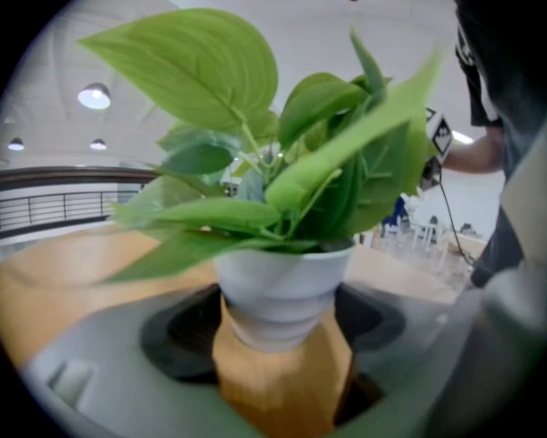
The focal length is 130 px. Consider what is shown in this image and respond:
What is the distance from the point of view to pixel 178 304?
0.184 ft

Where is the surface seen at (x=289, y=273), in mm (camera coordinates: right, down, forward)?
(8, 28, 63)

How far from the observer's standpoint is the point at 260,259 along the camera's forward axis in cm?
6.3

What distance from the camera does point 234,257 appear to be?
0.225 feet

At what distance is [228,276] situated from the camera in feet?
0.254

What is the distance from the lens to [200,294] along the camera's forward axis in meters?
0.075

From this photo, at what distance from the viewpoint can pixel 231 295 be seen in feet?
0.272

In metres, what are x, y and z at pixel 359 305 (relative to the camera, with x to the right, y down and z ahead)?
(0.053, 0.054, 0.064)

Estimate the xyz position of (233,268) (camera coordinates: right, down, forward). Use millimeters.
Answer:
(-23, 28, 72)

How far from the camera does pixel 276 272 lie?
0.064 meters

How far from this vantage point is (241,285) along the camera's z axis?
0.241ft

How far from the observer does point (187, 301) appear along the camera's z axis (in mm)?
62
